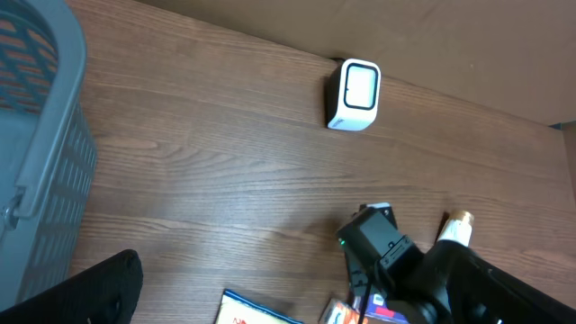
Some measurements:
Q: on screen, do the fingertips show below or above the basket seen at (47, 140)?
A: The fingertips appear below the basket seen at (47, 140) in the image.
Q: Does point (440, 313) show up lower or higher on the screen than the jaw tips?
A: In the photo, point (440, 313) appears lower than the jaw tips.
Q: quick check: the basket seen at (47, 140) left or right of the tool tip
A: Relative to the end effector, the basket seen at (47, 140) falls on the left.
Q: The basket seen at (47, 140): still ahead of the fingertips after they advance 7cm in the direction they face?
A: yes
